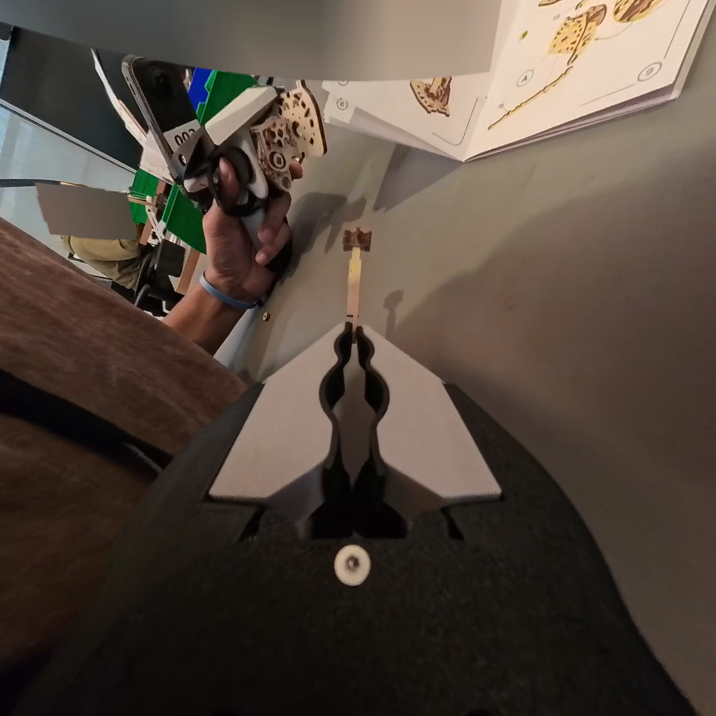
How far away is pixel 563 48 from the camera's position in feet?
0.48

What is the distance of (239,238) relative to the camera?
30.6 centimetres

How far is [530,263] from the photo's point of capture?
13.5 centimetres

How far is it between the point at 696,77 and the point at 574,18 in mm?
75

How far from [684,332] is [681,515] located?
0.06 meters

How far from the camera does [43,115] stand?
2.60 meters

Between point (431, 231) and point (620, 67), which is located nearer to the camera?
point (620, 67)

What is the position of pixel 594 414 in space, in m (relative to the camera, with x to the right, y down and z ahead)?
(0.084, 0.020, 0.106)

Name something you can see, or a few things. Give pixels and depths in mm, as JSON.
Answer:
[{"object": "instruction booklet", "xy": [581, 77], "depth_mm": 135}]

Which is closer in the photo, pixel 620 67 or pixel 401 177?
pixel 620 67

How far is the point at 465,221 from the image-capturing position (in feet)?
0.55

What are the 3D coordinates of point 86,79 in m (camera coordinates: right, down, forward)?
(-2.343, -2.404, 2.590)

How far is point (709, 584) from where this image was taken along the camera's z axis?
7.9cm

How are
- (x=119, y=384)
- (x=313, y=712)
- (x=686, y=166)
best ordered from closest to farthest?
(x=313, y=712) < (x=686, y=166) < (x=119, y=384)

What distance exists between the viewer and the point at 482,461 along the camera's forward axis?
7.1 cm

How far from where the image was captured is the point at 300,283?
0.31m

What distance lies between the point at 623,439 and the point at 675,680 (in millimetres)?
62

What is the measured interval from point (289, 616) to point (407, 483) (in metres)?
0.03
